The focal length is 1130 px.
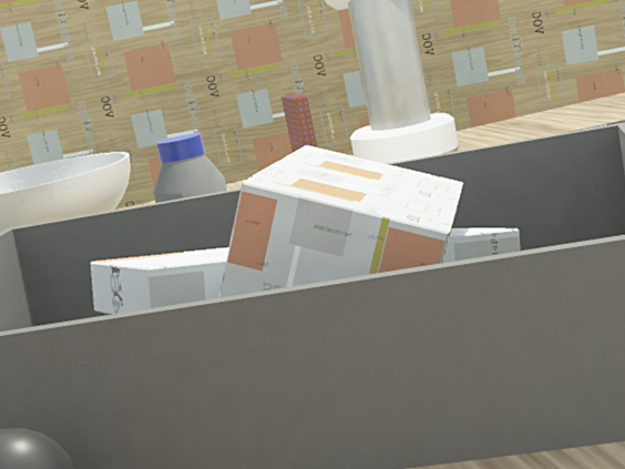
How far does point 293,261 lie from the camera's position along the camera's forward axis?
46.9 centimetres

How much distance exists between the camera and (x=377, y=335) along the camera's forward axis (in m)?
0.414

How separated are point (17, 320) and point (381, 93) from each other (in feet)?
1.755

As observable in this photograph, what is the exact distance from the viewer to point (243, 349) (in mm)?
422

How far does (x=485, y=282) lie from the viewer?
40.3cm

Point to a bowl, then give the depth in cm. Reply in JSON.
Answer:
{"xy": [30, 202], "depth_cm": 98.1}

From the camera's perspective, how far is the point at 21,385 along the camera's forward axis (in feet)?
1.439

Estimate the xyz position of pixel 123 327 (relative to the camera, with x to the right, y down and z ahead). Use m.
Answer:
(-0.071, 0.035, 0.427)

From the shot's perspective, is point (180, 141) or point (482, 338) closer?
point (482, 338)

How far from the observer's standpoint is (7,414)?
44.2 centimetres

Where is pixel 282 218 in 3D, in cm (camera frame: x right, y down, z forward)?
(-1.3, -0.6, 46.7)

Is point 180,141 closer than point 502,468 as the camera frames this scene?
No

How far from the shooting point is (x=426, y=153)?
3.631 feet

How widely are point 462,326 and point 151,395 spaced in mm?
122

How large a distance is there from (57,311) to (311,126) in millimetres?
2178

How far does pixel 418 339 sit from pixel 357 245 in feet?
0.213

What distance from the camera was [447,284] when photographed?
406 mm
